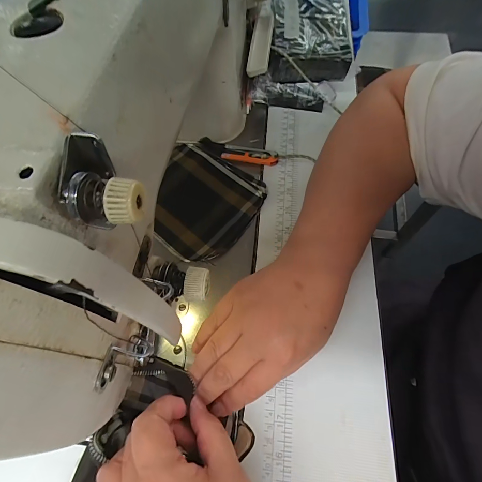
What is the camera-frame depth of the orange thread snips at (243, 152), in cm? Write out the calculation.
Edges: (199, 143), (278, 160)
Physical span across the line of sight ≈ 9.8 cm
Span in the image = √((278 − 199)² + (160 − 143)²) = 81 px
Focal length ≈ 300 px
Distance from the camera = focal length × physical span / span in the image = 300 × 9.8 / 81 = 36.3 cm
